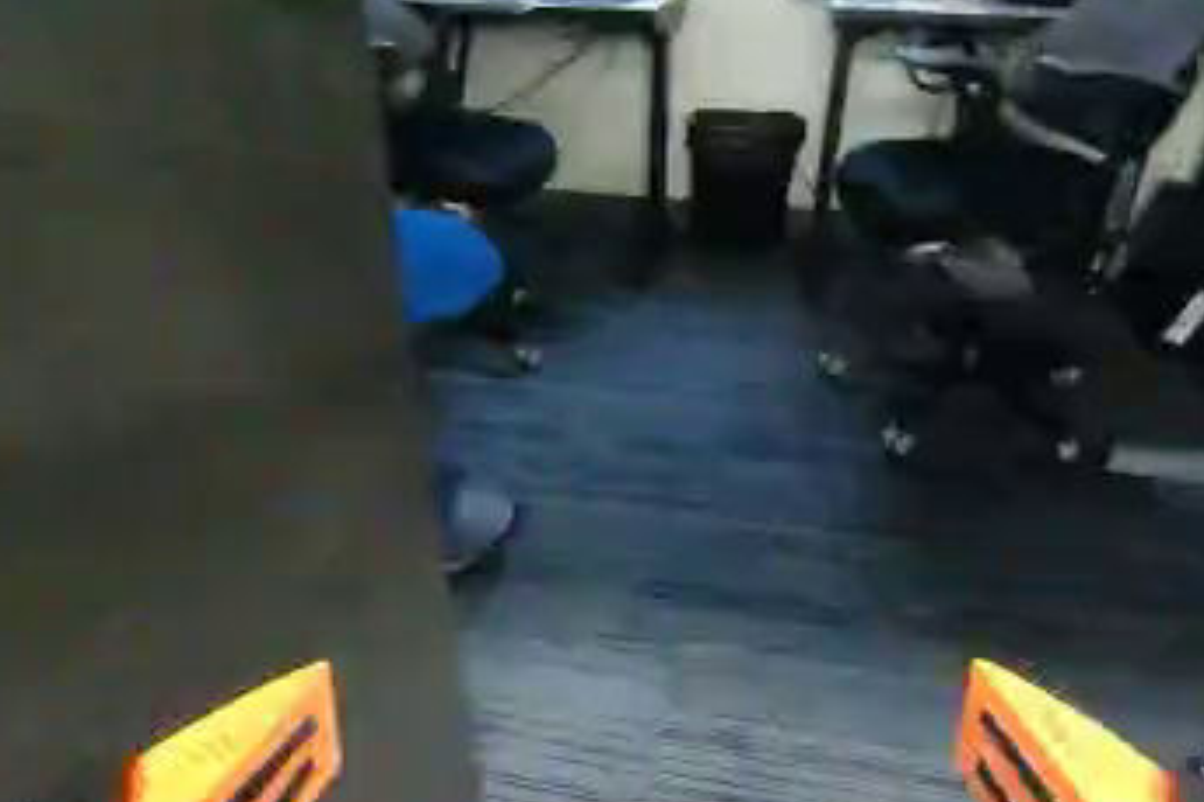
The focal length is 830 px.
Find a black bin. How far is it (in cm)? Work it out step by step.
Pixel: (743, 148)
Opposite edges: (747, 110), (747, 250)
Apparent size = 250 - 110 = 140 px
Actual size ≈ 42.3 cm
Depth = focal length * actual size / apparent size = 830 * 42.3 / 140 = 250.8 cm
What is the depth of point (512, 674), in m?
1.31
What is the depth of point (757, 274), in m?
2.64
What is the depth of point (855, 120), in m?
2.65
